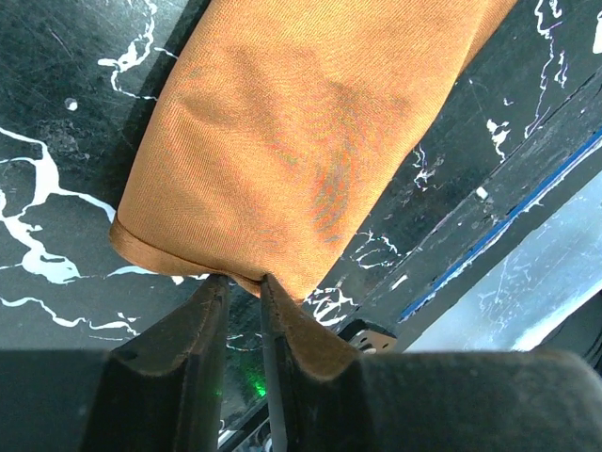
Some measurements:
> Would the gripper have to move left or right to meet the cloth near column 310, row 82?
Right for the cloth near column 310, row 82.
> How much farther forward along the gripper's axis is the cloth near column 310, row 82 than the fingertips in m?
Around 0.023 metres forward.
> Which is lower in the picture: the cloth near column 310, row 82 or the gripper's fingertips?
The gripper's fingertips are lower in the picture.
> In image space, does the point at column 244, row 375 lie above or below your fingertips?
In the picture, the point at column 244, row 375 is below the fingertips.
